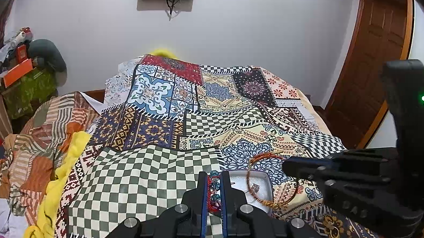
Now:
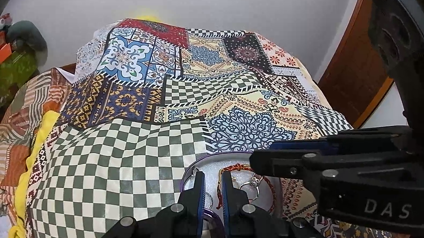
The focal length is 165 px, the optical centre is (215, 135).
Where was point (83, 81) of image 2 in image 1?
[113, 110]
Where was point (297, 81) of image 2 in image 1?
[298, 111]
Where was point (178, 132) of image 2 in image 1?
[199, 157]
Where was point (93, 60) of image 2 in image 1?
[122, 92]
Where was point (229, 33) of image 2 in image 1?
[238, 70]
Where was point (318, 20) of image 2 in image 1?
[320, 46]
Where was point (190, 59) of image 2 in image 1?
[204, 96]
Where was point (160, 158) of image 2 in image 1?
[186, 174]
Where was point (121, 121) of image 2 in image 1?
[154, 147]
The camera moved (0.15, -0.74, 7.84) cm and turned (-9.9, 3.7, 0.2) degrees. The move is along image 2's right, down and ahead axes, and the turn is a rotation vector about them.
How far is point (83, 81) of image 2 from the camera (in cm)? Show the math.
Same point in image 1: (113, 110)
Lens distortion: too large to triangulate
Depth ≈ 26.5 cm
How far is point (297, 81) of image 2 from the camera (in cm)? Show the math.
Same point in image 1: (298, 111)
Lens distortion: too large to triangulate
Depth ≈ 49.5 cm
